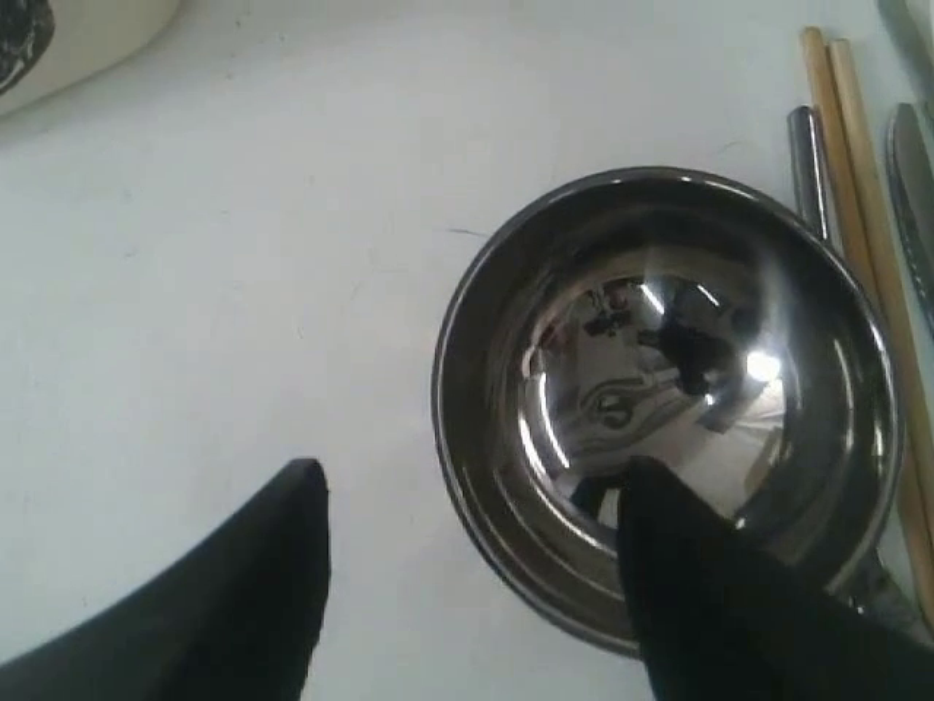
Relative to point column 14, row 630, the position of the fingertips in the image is higher.
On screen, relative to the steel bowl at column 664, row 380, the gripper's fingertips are lower.
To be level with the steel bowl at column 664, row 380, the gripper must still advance 76mm.
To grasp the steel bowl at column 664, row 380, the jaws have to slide right.
